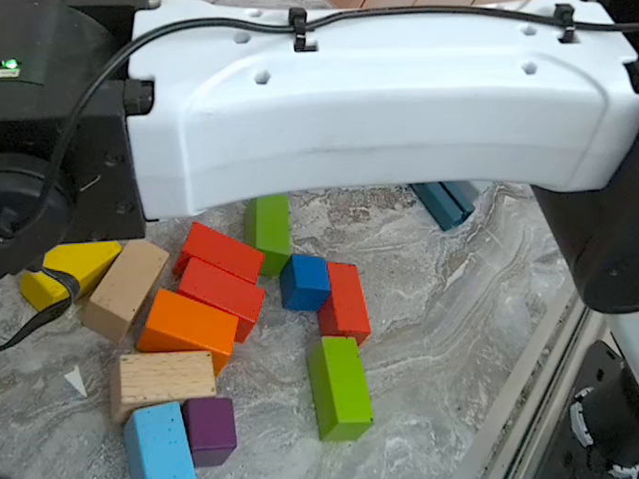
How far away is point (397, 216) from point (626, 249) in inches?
13.73

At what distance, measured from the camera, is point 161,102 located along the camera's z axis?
0.616ft

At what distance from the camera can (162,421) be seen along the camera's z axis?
1.259ft

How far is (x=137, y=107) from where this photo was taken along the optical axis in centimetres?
18.6

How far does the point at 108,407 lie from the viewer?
40.6 centimetres

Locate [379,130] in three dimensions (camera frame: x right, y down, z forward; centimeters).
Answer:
(2.1, -3.6, 21.2)

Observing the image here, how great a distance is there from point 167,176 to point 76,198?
2.9 cm

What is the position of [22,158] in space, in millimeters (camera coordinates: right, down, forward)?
(-89, -24, 187)

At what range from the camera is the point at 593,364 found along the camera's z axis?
1.915ft

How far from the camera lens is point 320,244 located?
0.550 metres

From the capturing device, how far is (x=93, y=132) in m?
0.185

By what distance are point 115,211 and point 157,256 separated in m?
0.239

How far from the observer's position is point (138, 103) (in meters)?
0.186

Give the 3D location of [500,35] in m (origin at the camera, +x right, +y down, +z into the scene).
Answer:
(0.067, -0.072, 0.223)

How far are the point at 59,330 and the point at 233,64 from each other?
10.87 inches

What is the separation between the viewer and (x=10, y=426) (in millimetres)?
377

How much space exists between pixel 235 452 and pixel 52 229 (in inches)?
10.31

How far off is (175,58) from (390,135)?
7.7 cm
